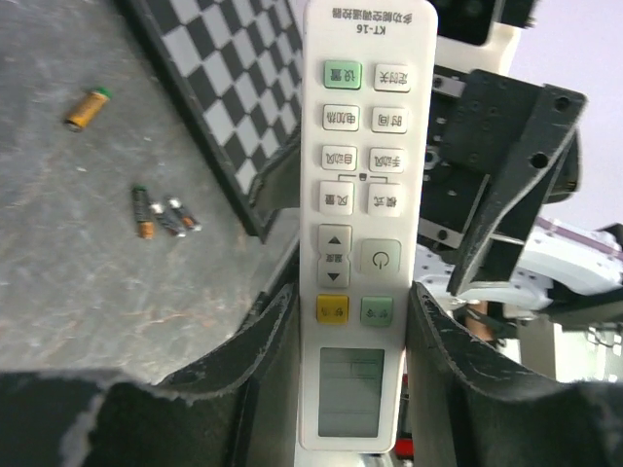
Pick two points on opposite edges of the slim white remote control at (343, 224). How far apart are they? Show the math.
Actual size ≈ 3.3 cm
Endpoints: (301, 223), (416, 227)
Size in the image = √((416 − 301)² + (227 − 223)²) = 115 px
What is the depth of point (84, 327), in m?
0.291
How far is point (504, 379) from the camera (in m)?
0.066
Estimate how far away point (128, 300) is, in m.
0.328
